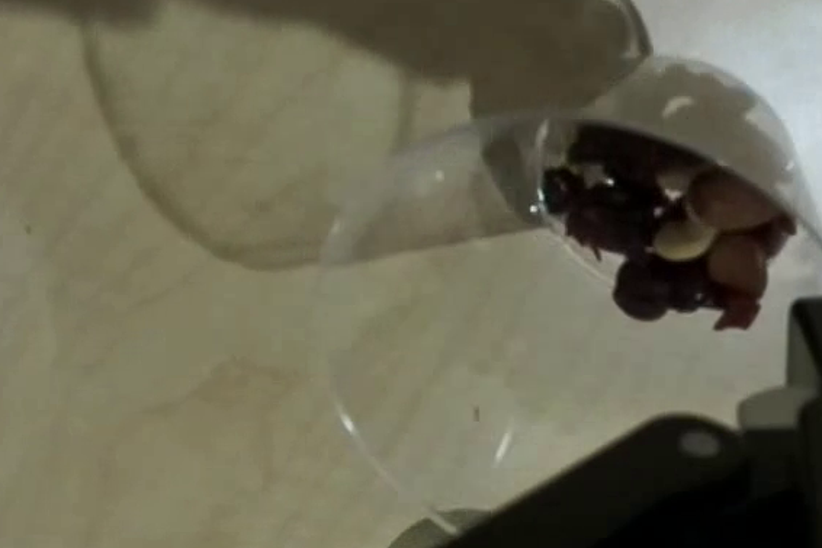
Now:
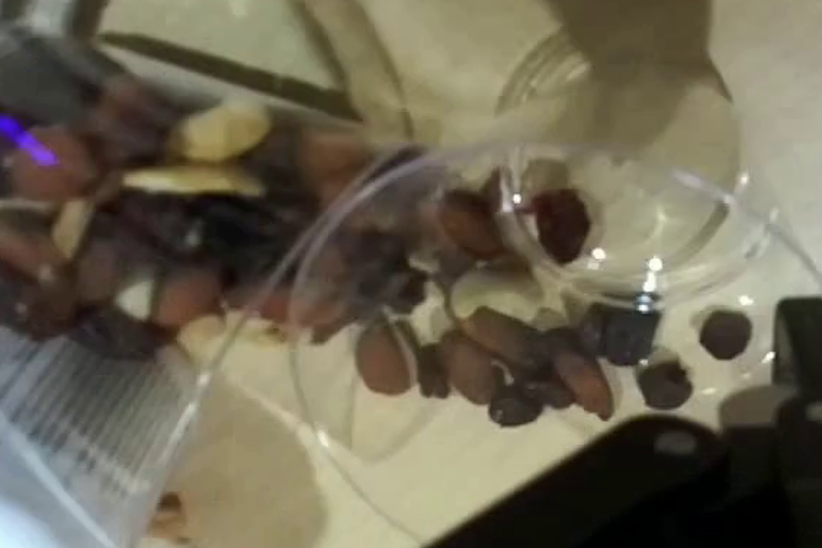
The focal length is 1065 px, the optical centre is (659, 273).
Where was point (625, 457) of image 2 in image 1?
on the gripper
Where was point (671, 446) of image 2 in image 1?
on the gripper
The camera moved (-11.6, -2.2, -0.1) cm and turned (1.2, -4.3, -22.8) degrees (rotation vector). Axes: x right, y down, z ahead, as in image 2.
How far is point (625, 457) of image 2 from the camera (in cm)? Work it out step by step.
Match in image 1: it moves with the camera, so can't triangulate
Depth ≈ 11.7 cm
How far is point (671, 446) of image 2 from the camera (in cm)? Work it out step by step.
Match in image 1: it moves with the camera, so can't triangulate
Depth ≈ 11.9 cm
